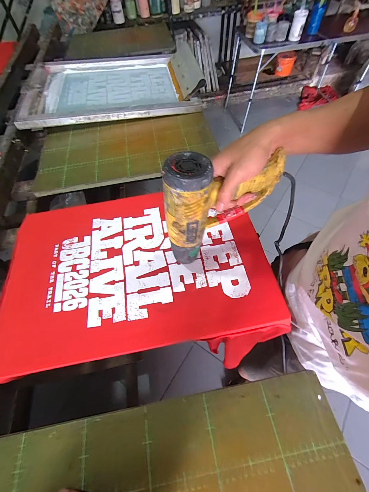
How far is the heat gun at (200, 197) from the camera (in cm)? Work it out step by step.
Endpoints: (162, 175), (282, 175)
Actual size ≈ 21.2 cm
Size in pixels = 282 - 162 = 120 px
Focal length ≈ 210 px
Depth = focal length · actual size / size in pixels = 210 · 21.2 / 120 = 37.1 cm
